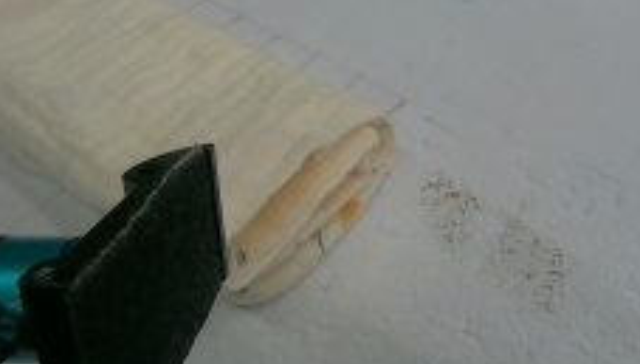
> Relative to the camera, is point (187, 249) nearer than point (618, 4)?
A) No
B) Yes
B)
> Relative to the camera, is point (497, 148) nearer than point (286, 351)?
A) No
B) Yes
A)
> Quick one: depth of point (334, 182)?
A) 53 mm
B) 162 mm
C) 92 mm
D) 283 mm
B)
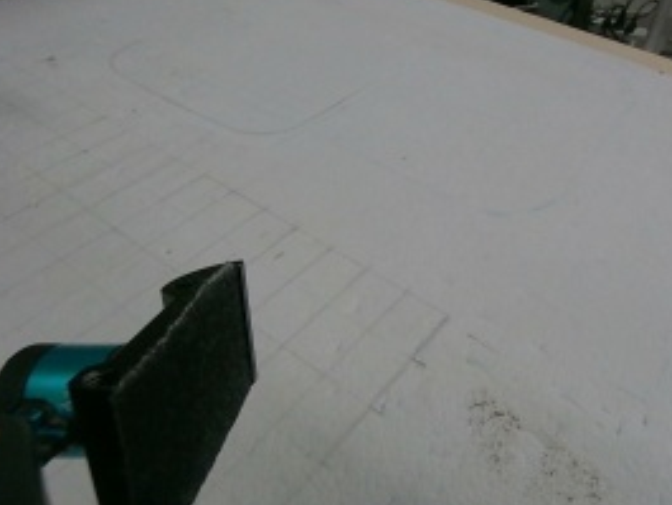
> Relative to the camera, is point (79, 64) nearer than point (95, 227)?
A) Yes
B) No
B)
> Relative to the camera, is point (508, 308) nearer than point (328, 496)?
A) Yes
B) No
B)
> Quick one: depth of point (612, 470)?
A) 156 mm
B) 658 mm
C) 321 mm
A)
